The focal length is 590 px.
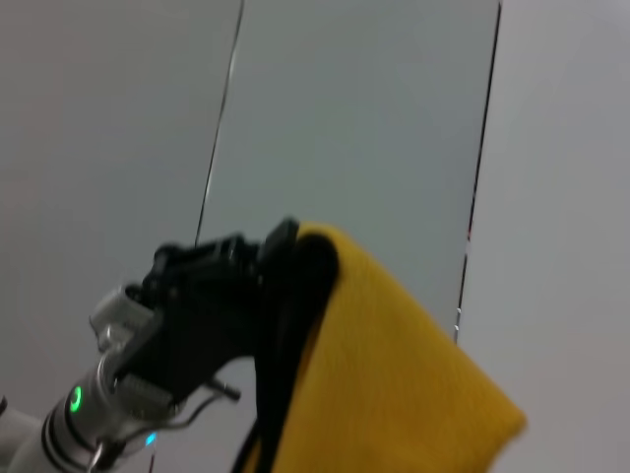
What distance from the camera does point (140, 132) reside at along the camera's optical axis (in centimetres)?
72.9

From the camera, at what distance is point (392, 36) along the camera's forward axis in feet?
2.80

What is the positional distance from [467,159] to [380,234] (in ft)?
0.59

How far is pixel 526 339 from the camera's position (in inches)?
28.78

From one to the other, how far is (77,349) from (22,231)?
0.483 feet

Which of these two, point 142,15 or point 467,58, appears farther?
point 467,58

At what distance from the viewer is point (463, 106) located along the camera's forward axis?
88.3 centimetres

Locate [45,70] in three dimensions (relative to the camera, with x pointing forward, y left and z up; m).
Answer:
(0.701, 0.321, 0.195)

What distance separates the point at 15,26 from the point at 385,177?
491 millimetres

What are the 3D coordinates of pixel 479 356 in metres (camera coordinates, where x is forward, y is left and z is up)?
(0.802, -0.212, -0.158)

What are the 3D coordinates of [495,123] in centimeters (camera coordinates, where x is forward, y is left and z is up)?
(87.0, -25.3, 16.6)

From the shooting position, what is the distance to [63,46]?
27.90 inches

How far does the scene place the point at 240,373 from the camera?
0.75 metres

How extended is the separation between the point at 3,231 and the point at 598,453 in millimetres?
679

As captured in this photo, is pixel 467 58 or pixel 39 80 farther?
pixel 467 58

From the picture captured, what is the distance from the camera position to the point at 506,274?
783 millimetres

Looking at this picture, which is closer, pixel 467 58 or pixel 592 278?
pixel 592 278

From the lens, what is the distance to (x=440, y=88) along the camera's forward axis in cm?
87.3

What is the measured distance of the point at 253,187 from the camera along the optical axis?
30.25 inches

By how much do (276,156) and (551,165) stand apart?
1.142 feet

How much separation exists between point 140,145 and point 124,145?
1.8 centimetres
